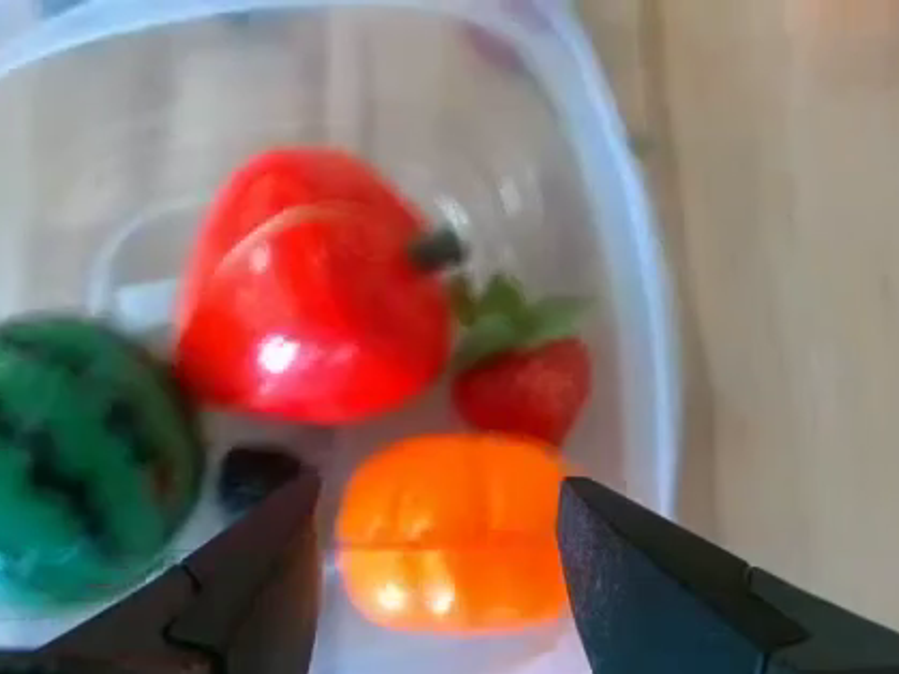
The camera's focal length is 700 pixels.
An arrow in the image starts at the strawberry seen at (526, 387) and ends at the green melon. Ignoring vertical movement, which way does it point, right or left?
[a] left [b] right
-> [a] left
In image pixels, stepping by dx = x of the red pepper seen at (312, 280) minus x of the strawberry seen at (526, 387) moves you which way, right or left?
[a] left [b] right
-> [a] left
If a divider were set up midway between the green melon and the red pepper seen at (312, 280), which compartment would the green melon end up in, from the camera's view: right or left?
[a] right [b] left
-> [b] left
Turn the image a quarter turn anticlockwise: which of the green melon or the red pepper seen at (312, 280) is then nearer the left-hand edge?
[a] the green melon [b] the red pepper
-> [b] the red pepper
